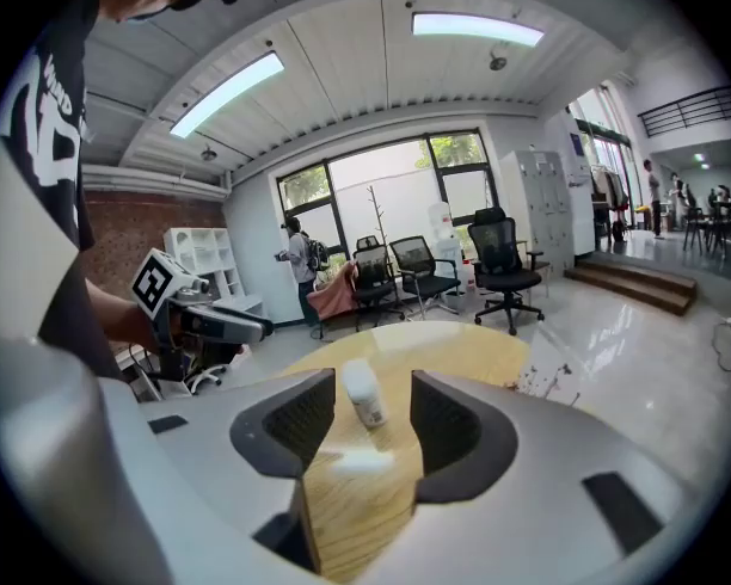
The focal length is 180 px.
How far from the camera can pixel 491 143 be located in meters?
1.94

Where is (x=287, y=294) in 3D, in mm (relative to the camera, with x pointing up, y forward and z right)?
(-39, 3032, -1373)

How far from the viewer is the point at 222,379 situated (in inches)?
69.22

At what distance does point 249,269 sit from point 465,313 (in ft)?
11.65

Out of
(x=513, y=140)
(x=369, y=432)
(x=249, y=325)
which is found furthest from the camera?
(x=513, y=140)

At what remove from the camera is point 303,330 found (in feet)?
9.19

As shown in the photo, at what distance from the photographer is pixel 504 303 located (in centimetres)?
151.7

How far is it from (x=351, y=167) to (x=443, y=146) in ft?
5.29

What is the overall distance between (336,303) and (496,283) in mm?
1759

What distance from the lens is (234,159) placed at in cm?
215.7

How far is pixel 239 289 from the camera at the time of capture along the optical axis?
9.064 ft

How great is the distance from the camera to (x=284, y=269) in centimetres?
292.6

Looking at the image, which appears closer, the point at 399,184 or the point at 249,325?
the point at 249,325

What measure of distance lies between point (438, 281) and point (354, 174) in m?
2.23

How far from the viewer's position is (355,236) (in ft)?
9.59

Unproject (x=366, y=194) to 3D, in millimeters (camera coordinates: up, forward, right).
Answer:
(1622, 2726, 3)

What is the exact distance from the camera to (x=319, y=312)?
2307 mm

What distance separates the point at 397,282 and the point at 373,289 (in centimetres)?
43.3

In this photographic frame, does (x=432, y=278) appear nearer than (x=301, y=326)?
Yes

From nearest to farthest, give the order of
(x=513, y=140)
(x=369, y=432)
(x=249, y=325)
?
1. (x=249, y=325)
2. (x=369, y=432)
3. (x=513, y=140)

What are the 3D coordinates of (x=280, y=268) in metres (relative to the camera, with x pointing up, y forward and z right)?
(0.412, 2.929, -1.472)

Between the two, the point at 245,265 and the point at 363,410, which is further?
the point at 245,265

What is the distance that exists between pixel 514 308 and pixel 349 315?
2.25 metres
